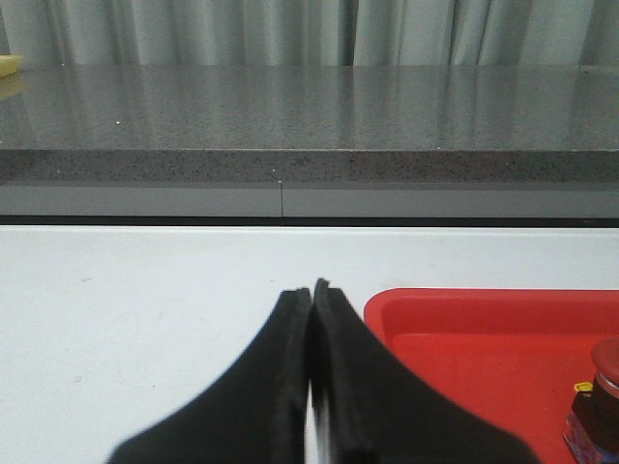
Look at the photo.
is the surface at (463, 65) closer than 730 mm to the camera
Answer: no
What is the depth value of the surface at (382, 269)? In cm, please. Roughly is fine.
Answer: Maybe 49 cm.
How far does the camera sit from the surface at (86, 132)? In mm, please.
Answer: About 600 mm.
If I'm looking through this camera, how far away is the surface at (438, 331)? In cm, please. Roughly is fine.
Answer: 39 cm.
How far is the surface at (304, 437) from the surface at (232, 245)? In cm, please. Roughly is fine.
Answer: Close to 46 cm.
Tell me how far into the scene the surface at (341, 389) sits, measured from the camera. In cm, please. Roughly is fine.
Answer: About 7 cm.
